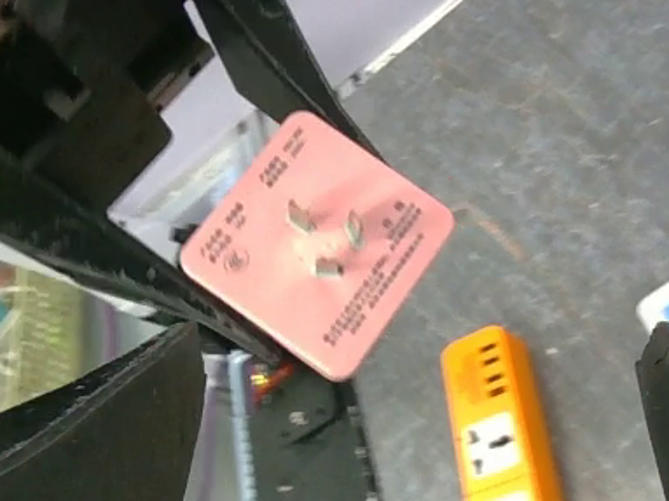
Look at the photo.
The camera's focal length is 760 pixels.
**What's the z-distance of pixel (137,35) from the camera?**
About 224mm.

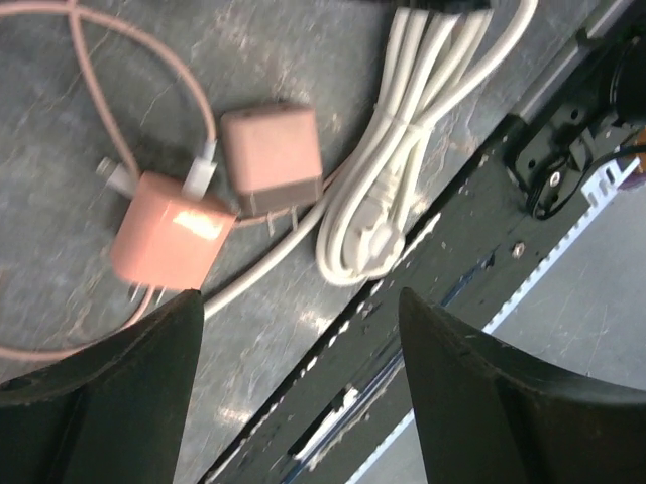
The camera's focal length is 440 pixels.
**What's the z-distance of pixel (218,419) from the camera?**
About 279mm.

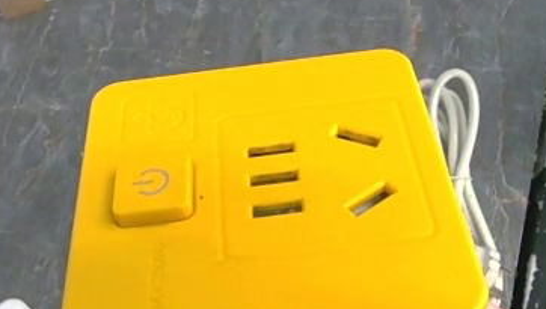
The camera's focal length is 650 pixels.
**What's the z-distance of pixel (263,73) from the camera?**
About 120mm.

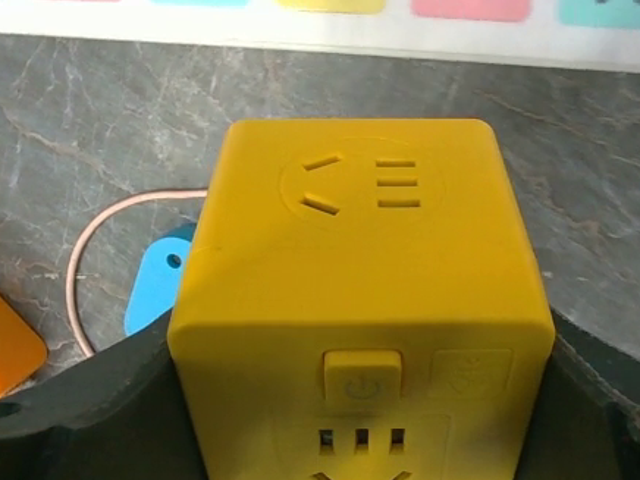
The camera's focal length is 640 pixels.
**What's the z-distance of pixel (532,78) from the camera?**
About 208mm.

